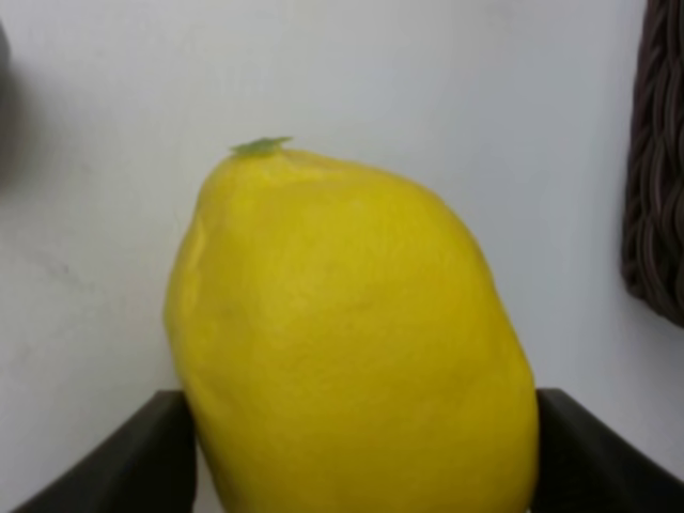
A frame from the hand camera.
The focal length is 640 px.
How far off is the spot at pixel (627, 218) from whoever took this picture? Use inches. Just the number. 7.6
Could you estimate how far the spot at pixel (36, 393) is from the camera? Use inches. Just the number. 5.3
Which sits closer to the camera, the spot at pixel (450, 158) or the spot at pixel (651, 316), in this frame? spot at pixel (450, 158)
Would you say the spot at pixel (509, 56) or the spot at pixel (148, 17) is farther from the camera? spot at pixel (509, 56)
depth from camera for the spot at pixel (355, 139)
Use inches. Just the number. 6.3
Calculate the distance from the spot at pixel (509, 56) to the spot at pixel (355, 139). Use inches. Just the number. 2.1
